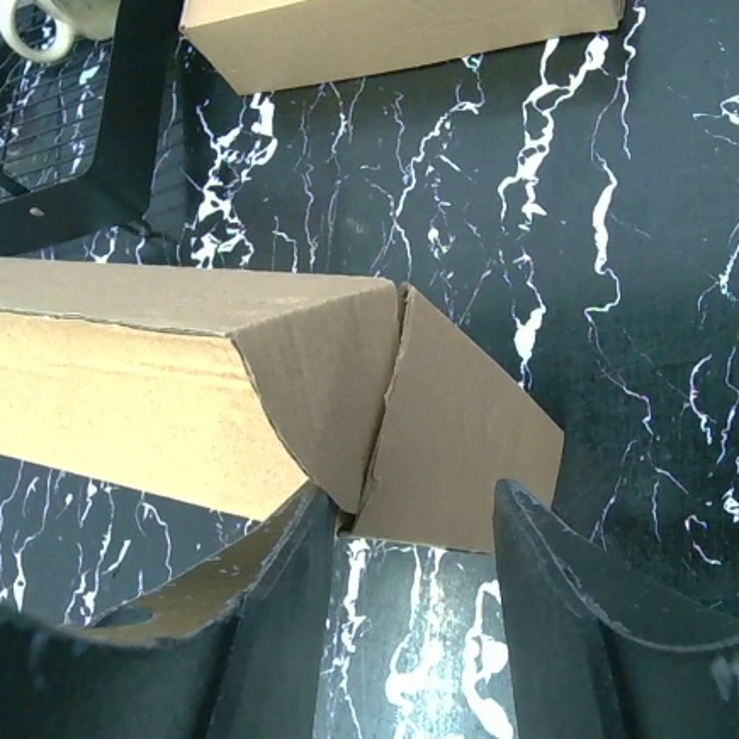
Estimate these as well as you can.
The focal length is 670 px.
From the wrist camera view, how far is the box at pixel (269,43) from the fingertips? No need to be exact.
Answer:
Approx. 0.37 m.
